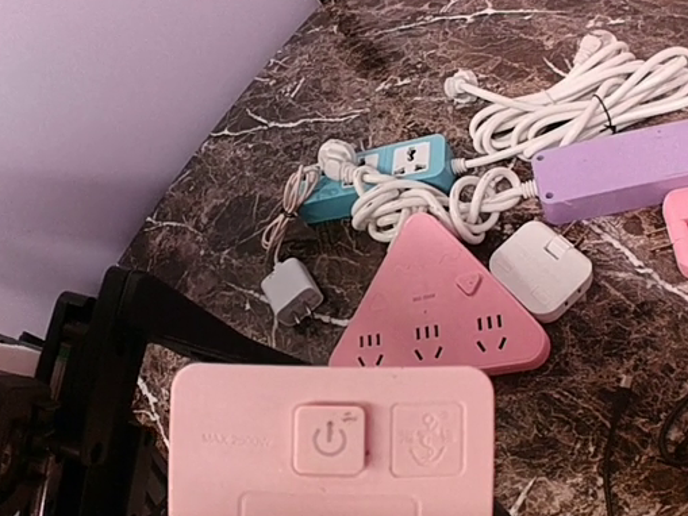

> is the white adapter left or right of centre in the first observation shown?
right
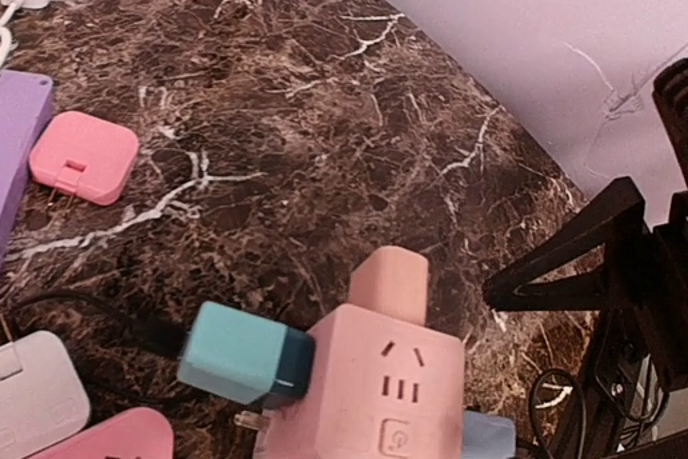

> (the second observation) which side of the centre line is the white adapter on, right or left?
left
